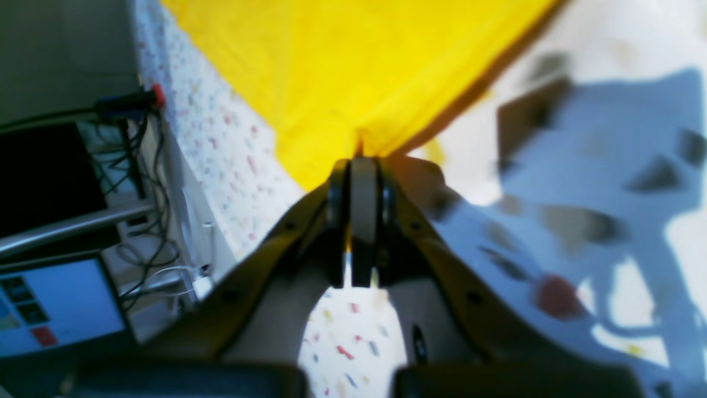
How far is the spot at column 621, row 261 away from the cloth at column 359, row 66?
~0.116 meters
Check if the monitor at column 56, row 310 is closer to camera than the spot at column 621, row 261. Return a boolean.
false
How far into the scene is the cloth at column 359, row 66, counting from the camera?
~0.133 meters
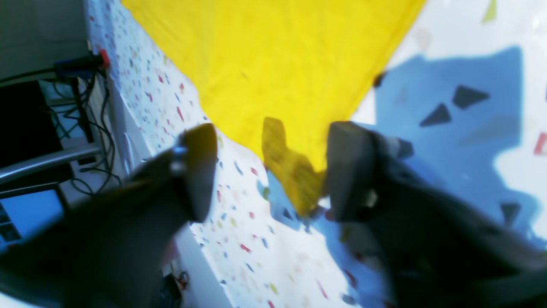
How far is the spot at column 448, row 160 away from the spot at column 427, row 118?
~0.016 meters
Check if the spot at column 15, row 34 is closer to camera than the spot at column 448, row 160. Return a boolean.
false
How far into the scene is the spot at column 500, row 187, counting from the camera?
~0.068 meters
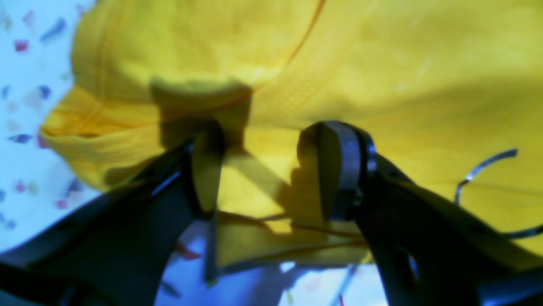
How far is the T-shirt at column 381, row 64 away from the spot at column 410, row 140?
~0.040 meters
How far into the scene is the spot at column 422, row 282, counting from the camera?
~0.062 meters
